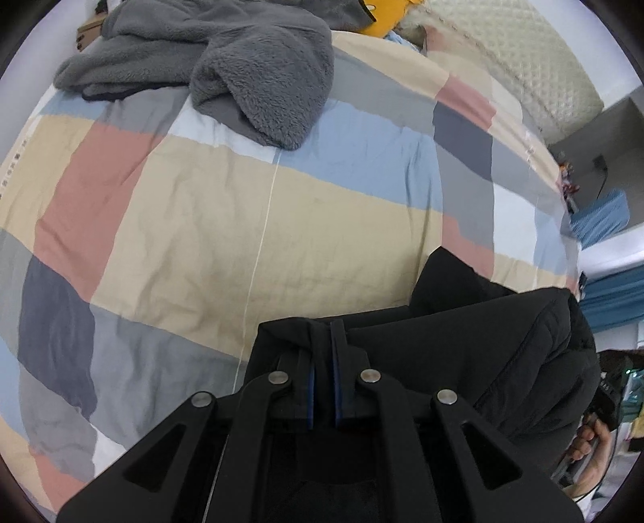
the grey fleece garment at pixel (242, 68) depth from viewpoint: 22 centimetres.
dist the grey fleece garment at pixel (242, 68) to the patchwork duvet at pixel (282, 225): 21 centimetres.
lens-to-patchwork duvet at pixel (282, 225) distance: 28 centimetres.
farther item, point (337, 55) vs point (230, 145): Point (337, 55).
